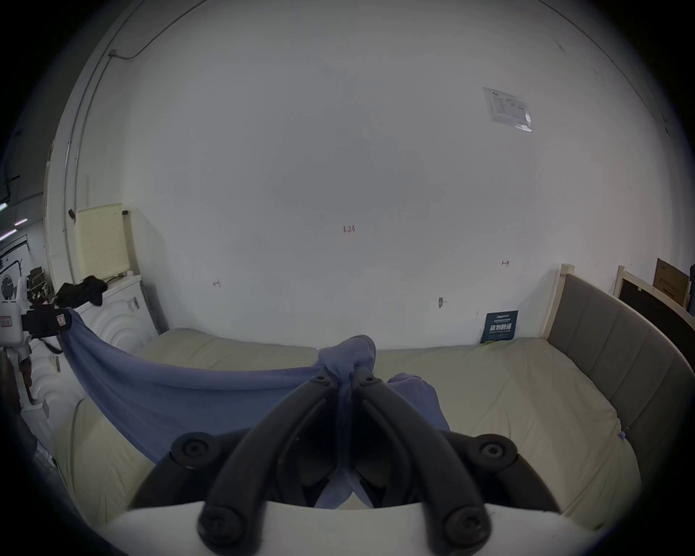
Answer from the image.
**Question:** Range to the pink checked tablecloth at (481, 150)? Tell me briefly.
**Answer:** This image doesn't seem to have a pink checked tablecloth in it.

